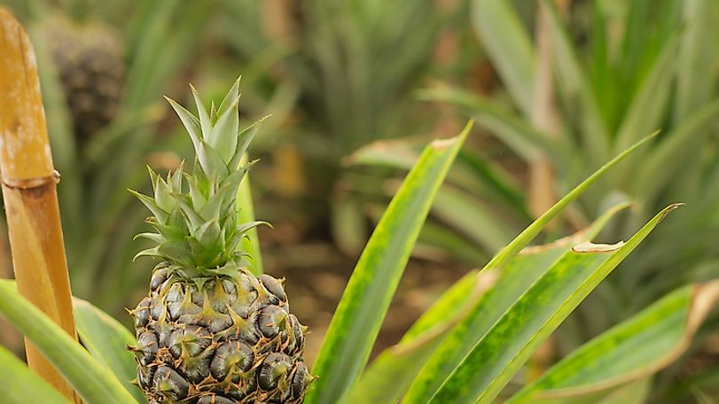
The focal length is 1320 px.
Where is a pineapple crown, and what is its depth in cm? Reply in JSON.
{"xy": [203, 194], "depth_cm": 71.7}
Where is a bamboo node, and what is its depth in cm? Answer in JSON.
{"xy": [31, 182], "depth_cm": 71.6}
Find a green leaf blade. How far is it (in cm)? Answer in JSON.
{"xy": [376, 283], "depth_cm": 82.4}
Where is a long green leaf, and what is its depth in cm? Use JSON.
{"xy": [486, 370], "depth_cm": 77.7}
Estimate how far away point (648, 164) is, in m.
1.10
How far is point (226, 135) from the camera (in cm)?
72.7
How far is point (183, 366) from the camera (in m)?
0.73
